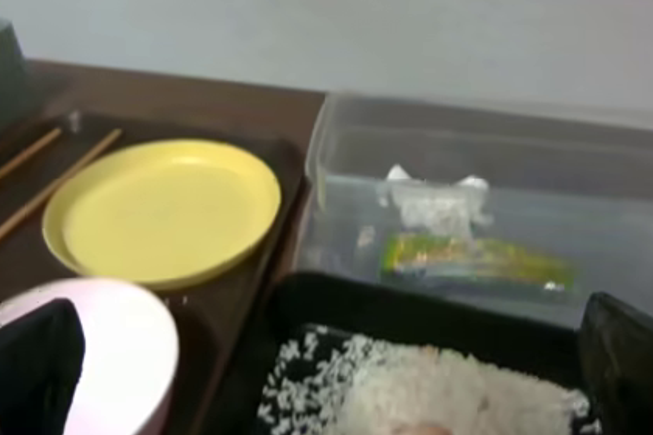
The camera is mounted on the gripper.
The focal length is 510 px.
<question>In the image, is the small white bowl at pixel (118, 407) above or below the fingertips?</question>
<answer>below</answer>
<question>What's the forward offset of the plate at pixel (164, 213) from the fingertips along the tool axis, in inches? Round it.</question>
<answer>11 in</answer>
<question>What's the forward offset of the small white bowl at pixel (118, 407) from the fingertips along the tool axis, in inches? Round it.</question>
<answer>5 in</answer>
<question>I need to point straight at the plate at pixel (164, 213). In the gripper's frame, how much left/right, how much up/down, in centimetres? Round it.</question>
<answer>left: 13 cm and down: 15 cm</answer>
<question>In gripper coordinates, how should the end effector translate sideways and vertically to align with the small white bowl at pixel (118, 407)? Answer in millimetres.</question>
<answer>left: 111 mm and down: 166 mm</answer>
